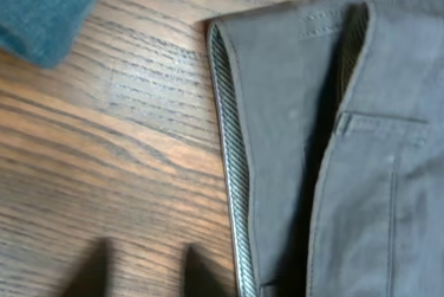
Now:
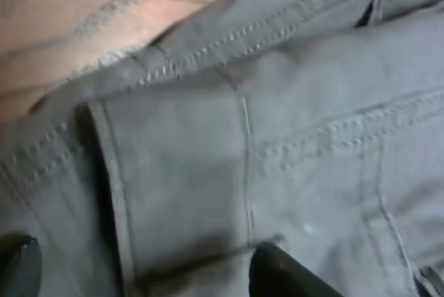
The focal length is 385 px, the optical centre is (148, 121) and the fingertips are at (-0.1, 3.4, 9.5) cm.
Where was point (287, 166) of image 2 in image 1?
out of view
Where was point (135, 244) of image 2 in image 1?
[357, 87]
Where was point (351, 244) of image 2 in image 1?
out of view
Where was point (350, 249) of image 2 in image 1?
out of view
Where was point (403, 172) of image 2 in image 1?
out of view
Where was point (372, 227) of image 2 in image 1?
out of view
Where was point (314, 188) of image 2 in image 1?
out of view
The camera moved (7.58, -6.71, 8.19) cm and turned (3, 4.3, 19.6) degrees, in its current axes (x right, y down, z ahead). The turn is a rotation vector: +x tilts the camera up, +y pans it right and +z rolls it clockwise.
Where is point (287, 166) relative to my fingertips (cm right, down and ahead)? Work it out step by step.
In image 1: out of view, so can't triangulate
Depth ≈ 12.0 cm
Right of the camera = (x - centre x) * depth / focal length = (287 - 148) * 12.0 / 385 = 4.3 cm
Down from the camera = (y - centre y) * depth / focal length = (166 - 121) * 12.0 / 385 = 1.4 cm
From the fingertips = (right, down, depth) - fingertips = (4.3, 1.4, 12.0) - (-0.1, 3.4, 9.5) = (4.4, -2.0, 2.5) cm
Between the fingers? no
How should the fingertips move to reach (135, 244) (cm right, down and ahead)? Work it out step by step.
In image 1: (357, 87)
Lens distortion: small
With the camera's turn undone = (357, 87) rotated by (-3, -4.3, -19.6) degrees = (301, 47)
Disparity in y = 47 - 244 = -197 px
Pixels from centre = 47 - 121 = -74 px
Depth = (focal length * move down - pixels from centre * move ahead) / disparity = (385 * (-6.71) - (-74) * 8.19) / (-197) = (-2583.35 - (-606.06)) / (-197) = -1977.29 / (-197) = 10.0 cm
Right of the camera = (x - centre x) * depth / focal length = (135 - 148) * 10.0 / 385 = -0.3 cm
Down from the camera = (y - centre y) * depth / focal length = (244 - 121) * 10.0 / 385 = 3.2 cm
From the fingertips = (right, down, depth) - fingertips = (-0.3, 3.2, 10.0) - (-0.1, 3.4, 9.5) = (-0.2, -0.2, 0.5) cm
Between the fingers? maybe
